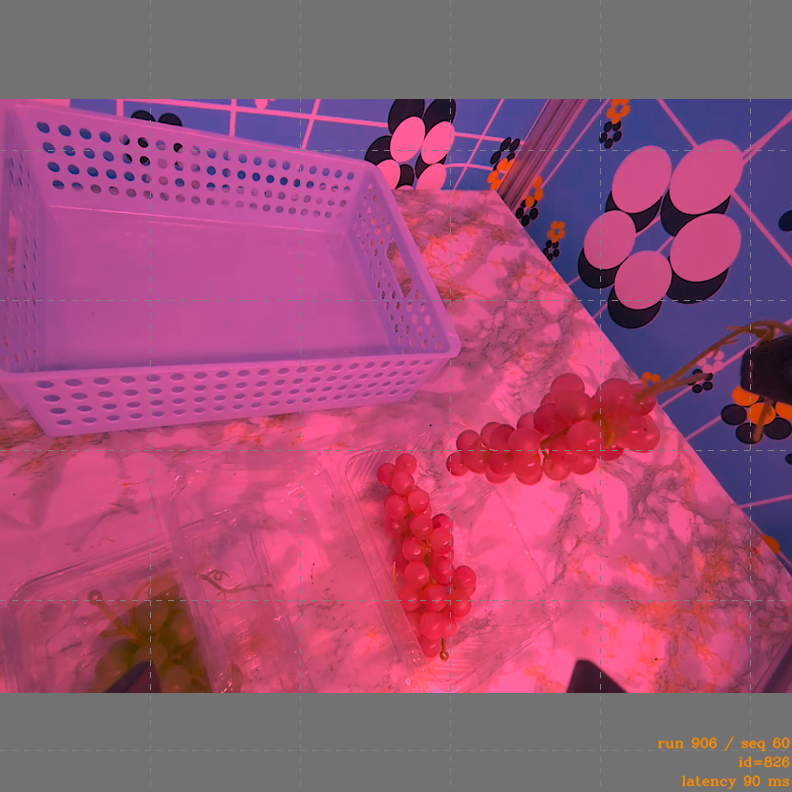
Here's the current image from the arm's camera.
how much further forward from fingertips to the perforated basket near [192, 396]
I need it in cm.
approx. 23.1 cm

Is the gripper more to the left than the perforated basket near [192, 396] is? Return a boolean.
false

